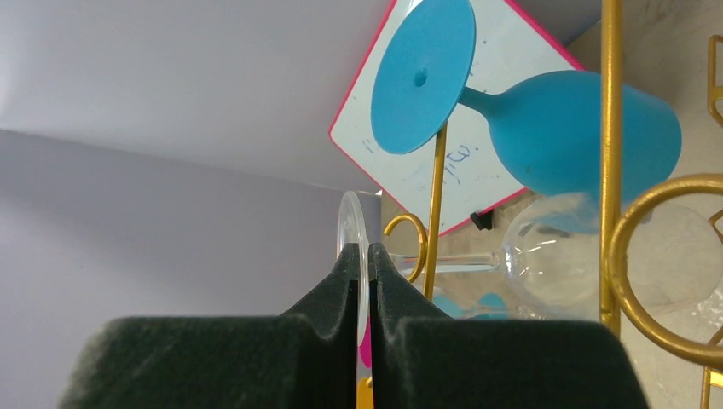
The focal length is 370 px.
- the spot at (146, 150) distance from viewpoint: 869mm
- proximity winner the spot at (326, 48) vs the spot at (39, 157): the spot at (326, 48)
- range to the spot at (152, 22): 503mm
